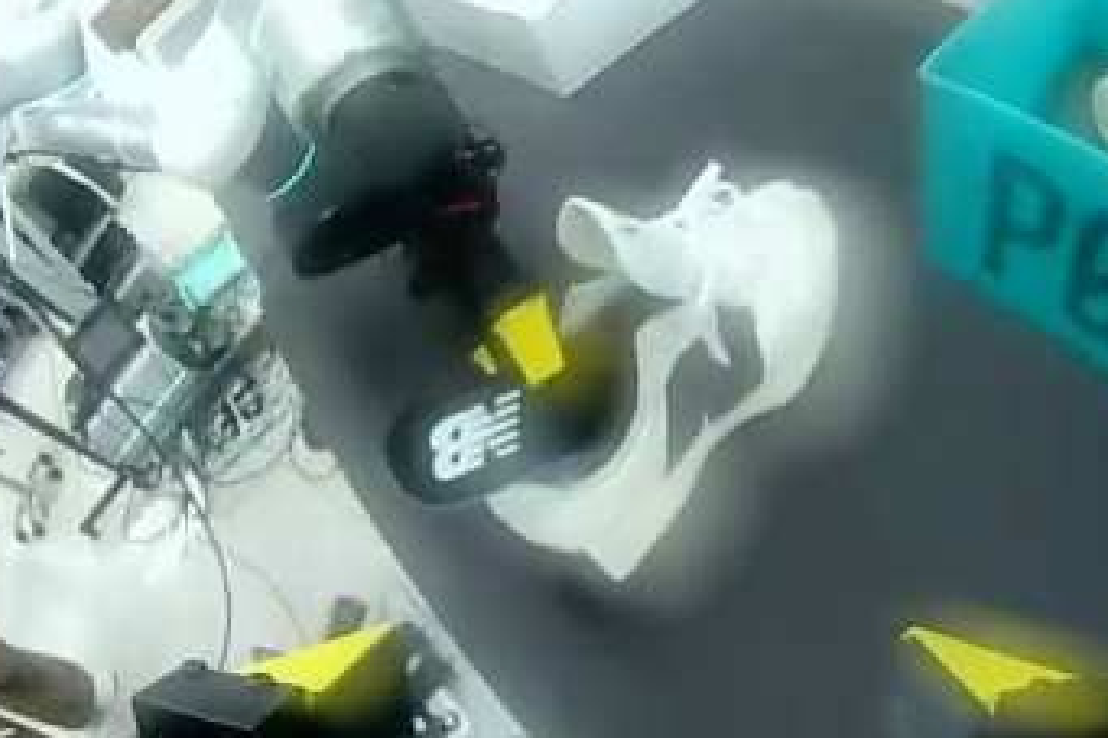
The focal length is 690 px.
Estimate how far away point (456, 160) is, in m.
0.304
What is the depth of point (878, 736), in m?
0.320
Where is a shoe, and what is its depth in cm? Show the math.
Pixel: (742, 268)
Opposite edges: (622, 576), (719, 171)
Size in pixels = √((719 − 622)² + (576 − 171)²) = 416 px
Physical size ≈ 25.1 cm
Distance from the camera = focal length × physical size / size in pixels = 690 × 25.1 / 416 = 41.6 cm
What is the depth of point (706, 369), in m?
0.381
